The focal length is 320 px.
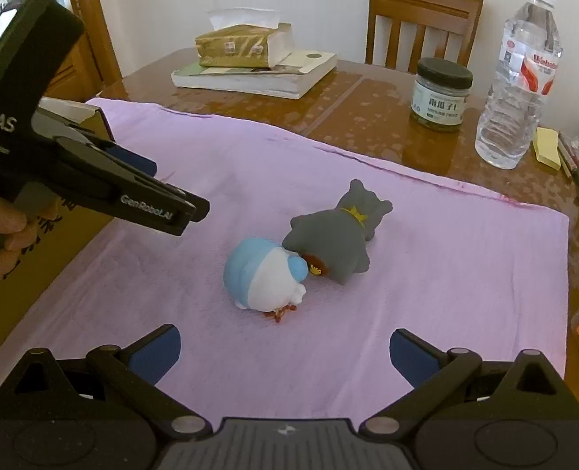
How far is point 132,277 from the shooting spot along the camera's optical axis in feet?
0.813

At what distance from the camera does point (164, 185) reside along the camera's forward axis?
0.574ft

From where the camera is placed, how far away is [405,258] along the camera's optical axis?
0.246 metres

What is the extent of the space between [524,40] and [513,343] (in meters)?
0.279

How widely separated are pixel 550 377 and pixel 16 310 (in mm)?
353

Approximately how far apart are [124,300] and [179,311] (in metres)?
0.051

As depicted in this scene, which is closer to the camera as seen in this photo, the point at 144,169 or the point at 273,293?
the point at 273,293

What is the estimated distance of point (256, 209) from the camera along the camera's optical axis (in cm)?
28.8

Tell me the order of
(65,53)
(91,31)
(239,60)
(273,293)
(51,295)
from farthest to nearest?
(91,31) > (239,60) > (51,295) > (273,293) > (65,53)

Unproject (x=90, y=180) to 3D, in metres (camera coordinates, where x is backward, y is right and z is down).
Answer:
(-0.126, -0.088, -0.026)

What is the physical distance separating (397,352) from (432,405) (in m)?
0.064

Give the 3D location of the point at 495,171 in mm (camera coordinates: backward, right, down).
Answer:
(-321, 237, -76)

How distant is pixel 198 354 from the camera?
0.668 ft

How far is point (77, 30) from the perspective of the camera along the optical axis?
100 millimetres

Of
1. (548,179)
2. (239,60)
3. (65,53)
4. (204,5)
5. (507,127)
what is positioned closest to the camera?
(65,53)

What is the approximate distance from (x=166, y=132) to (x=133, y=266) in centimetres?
21.3

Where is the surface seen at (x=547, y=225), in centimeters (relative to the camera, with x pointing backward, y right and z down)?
(-25.5, 25.7, -1.3)

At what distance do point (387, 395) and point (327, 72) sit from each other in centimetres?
48.4

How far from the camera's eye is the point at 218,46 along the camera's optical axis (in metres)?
0.455

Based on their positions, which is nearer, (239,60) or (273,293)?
(273,293)

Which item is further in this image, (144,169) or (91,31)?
(91,31)

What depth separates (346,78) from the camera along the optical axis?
1.580ft

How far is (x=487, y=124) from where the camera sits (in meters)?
0.312
